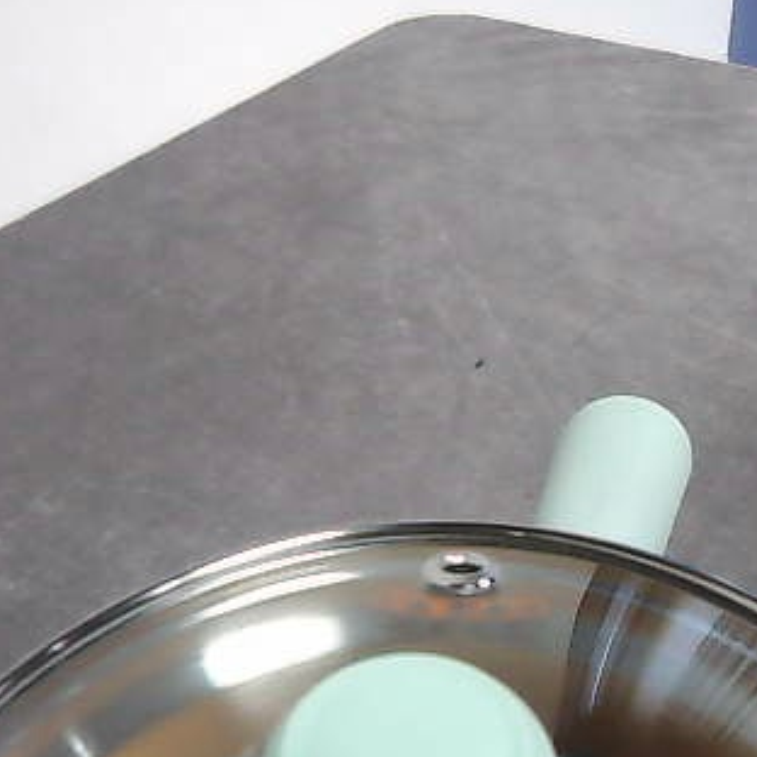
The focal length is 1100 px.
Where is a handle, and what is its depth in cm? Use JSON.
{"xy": [622, 459], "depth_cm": 23.5}
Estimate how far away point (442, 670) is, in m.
0.120
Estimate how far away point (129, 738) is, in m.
0.178
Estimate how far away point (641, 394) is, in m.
0.466
